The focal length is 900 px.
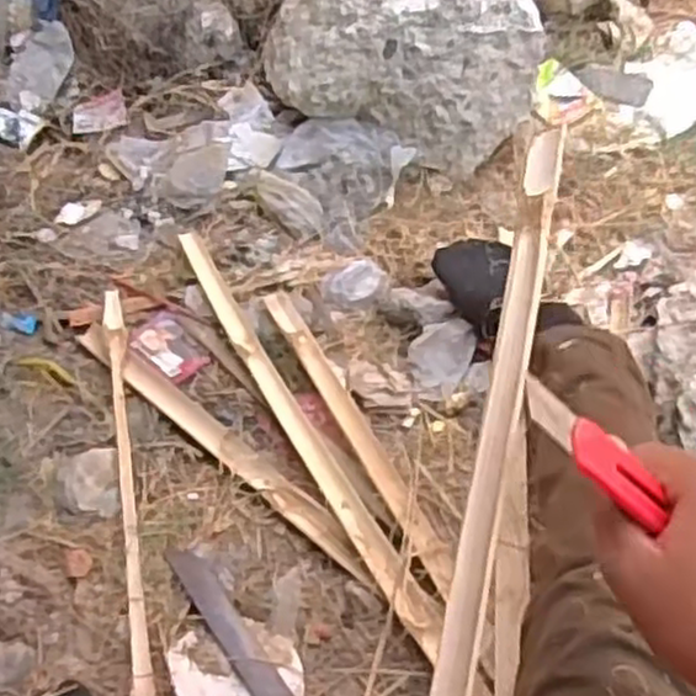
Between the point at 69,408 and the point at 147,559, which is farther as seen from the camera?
the point at 69,408

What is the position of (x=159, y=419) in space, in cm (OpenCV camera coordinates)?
(-19.7, 7.4, 92.6)

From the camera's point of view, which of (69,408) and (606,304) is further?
(606,304)

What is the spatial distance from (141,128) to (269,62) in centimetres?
19.5

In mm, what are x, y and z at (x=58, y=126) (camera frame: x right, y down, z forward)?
(-393, -300, 1185)

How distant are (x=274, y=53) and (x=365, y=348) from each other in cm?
45.3

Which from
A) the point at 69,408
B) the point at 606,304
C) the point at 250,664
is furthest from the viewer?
the point at 606,304

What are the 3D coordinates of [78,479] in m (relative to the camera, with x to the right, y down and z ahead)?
(-0.266, 0.129, 0.871)

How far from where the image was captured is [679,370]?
3.075 ft

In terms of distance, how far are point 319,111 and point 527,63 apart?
257 mm

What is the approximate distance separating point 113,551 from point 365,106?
24.26 inches

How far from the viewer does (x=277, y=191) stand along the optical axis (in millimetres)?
1092

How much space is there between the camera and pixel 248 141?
1.161 m

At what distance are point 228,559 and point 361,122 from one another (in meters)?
0.578

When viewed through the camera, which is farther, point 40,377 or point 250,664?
point 40,377

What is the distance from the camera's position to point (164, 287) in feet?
3.405

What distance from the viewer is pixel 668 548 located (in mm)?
377

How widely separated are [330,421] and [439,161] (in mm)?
421

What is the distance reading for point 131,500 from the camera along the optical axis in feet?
2.842

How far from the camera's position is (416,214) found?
1.120m

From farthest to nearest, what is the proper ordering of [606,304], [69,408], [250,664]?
[606,304] > [69,408] > [250,664]

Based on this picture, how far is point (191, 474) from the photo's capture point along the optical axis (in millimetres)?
898

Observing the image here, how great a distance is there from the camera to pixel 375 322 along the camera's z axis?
1.029 meters
